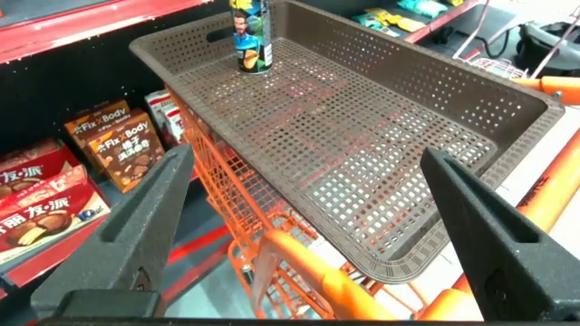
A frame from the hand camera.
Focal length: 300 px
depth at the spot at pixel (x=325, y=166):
434 mm
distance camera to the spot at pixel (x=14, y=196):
572 mm
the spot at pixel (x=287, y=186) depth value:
297 mm
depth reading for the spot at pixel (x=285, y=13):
668 mm
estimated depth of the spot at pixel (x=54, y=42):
434 mm
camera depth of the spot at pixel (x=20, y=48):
414 mm
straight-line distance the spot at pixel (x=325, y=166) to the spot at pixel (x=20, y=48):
467 mm
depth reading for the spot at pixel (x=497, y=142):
427 mm
